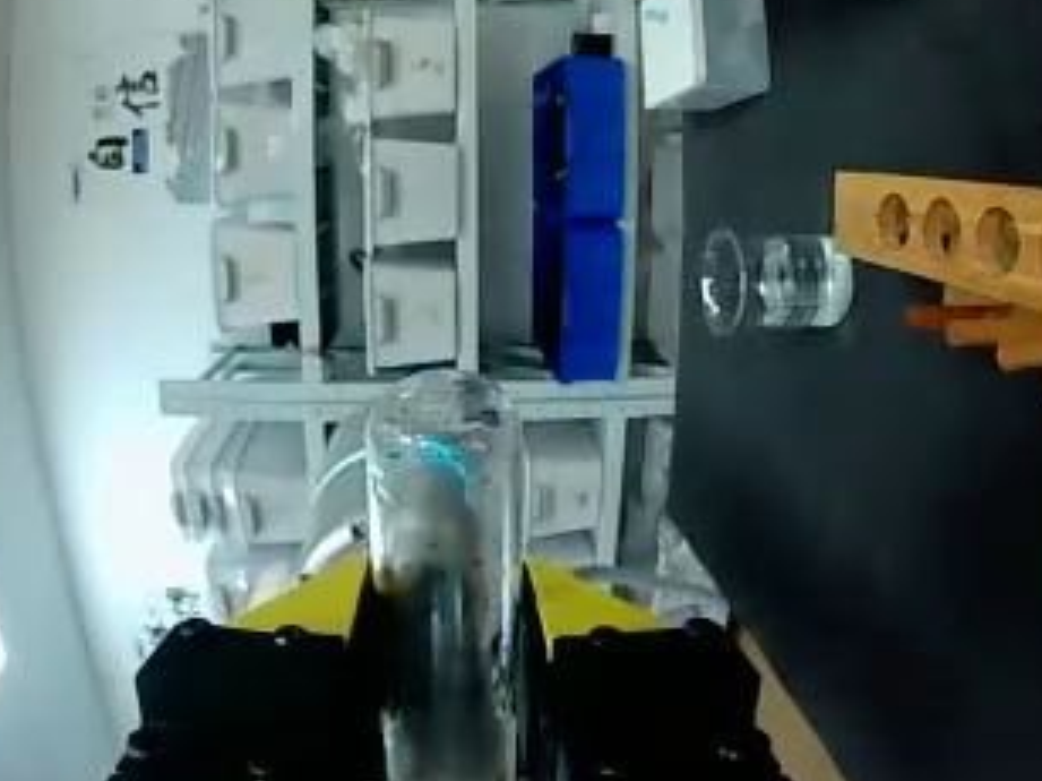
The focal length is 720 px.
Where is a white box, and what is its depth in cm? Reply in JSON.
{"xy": [412, 205], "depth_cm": 175.6}
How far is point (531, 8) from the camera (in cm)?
223.0
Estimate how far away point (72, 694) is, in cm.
253.5
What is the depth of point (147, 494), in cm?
255.5
